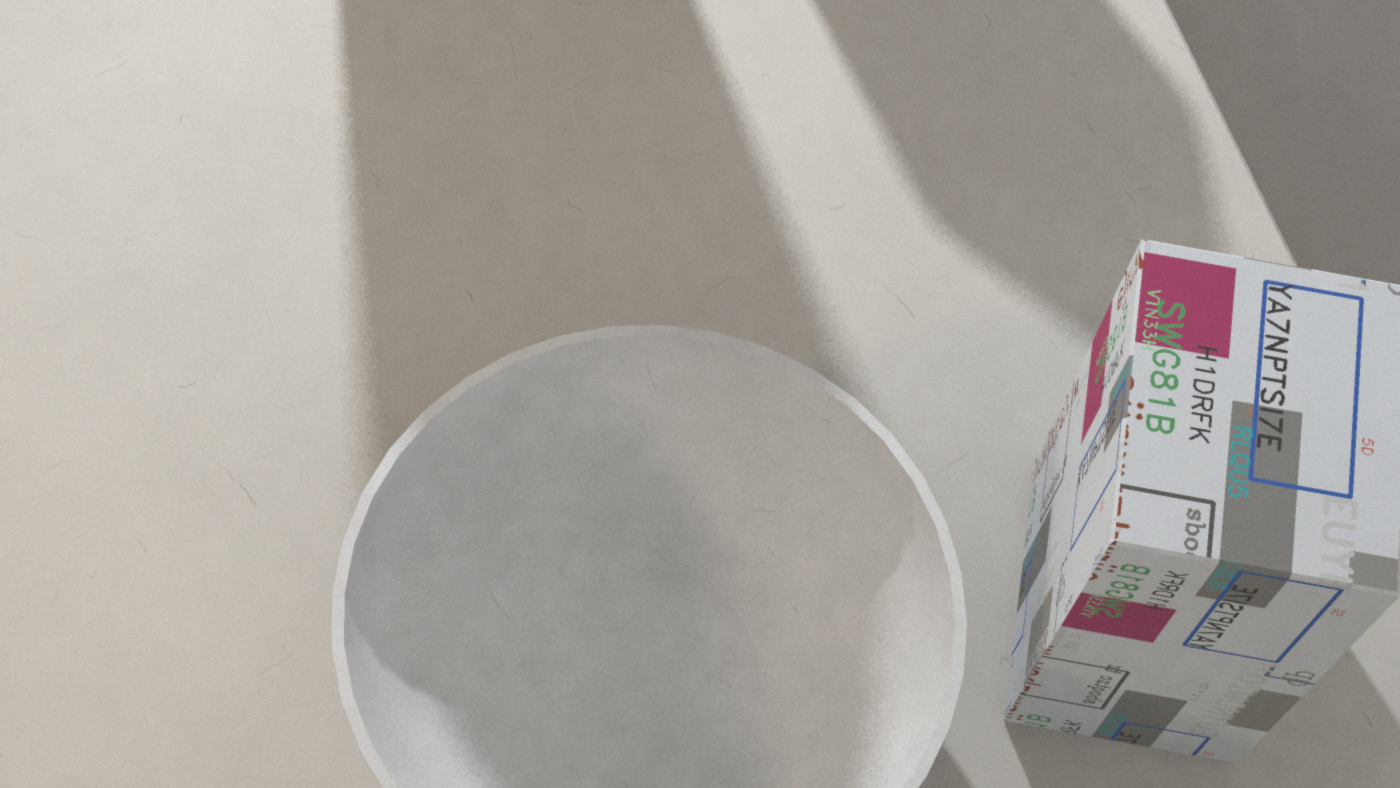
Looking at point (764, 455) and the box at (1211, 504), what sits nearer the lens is the box at (1211, 504).
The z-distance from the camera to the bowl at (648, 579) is 63.9cm.
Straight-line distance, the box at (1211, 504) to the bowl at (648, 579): 18.1cm.
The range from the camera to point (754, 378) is 61.6cm.
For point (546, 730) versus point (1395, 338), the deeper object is point (546, 730).
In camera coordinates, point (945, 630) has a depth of 58.6cm.
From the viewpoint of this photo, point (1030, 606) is 61.9cm away.
